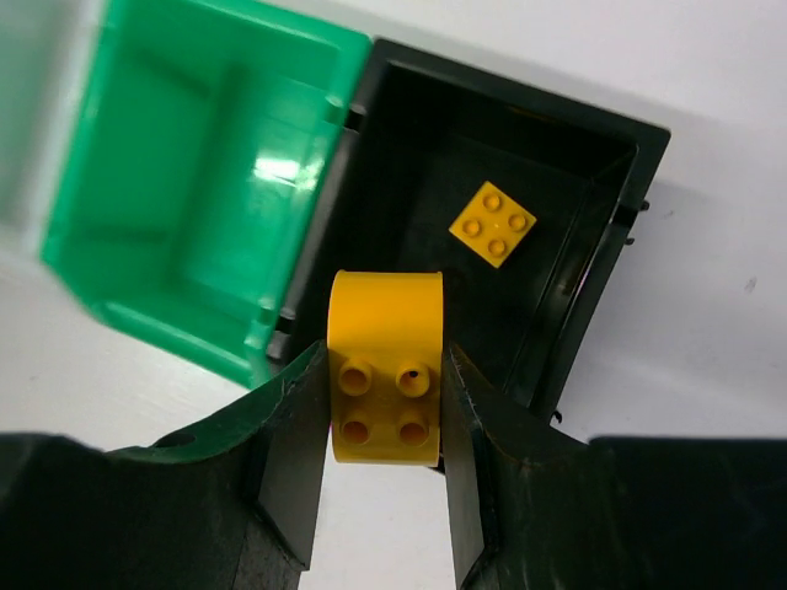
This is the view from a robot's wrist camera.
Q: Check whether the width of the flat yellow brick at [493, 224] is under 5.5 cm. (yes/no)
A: Yes
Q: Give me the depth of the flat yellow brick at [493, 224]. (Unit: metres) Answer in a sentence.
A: The camera is separated from the flat yellow brick at [493, 224] by 0.242 m.
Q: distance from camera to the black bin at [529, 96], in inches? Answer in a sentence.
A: The depth of the black bin at [529, 96] is 7.2 in.
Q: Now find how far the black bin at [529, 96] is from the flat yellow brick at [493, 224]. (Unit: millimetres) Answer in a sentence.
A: The real-world distance between the flat yellow brick at [493, 224] and the black bin at [529, 96] is approximately 72 mm.
